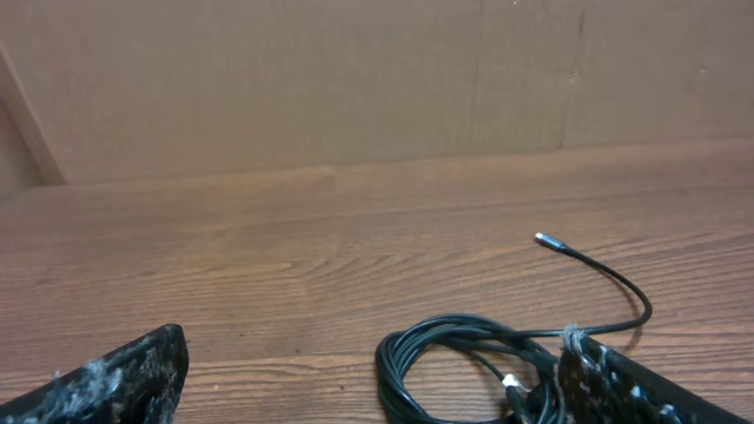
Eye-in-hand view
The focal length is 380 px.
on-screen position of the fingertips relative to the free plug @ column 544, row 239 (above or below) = Below
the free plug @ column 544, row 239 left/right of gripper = Right
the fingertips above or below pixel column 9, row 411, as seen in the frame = Above
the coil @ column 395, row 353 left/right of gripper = Right
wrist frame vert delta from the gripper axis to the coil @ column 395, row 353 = 14 cm down
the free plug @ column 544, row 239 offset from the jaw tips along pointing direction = 28 cm
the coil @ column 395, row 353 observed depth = 28 cm
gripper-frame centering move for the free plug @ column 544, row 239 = 17 cm right / 13 cm down
